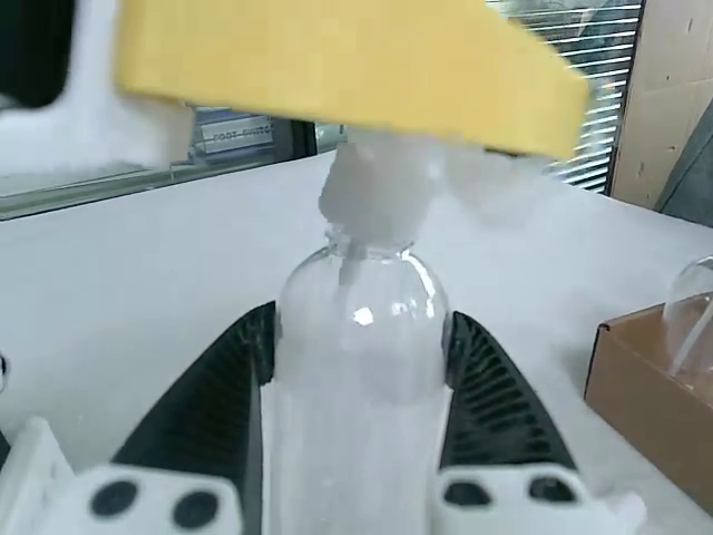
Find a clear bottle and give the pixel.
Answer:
(358, 369)

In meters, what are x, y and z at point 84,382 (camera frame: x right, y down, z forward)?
(-0.173, 0.070, 0.308)

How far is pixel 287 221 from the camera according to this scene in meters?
0.54

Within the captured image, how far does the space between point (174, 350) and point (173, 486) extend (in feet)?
0.92

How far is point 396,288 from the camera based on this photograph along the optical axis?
0.369ft

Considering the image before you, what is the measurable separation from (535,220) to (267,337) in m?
0.46

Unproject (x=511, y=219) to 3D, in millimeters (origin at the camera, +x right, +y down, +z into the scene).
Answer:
(154, -52, 532)

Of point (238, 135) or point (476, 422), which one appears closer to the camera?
point (476, 422)

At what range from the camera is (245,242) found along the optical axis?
49.0 cm

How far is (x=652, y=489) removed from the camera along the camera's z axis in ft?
0.76

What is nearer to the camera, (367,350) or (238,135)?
(367,350)

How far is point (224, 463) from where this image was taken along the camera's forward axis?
8.4 centimetres

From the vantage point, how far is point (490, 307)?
379mm

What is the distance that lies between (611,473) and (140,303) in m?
0.34

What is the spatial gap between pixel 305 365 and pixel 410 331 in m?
0.03

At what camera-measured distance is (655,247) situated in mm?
461

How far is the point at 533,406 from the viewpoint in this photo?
0.10 metres
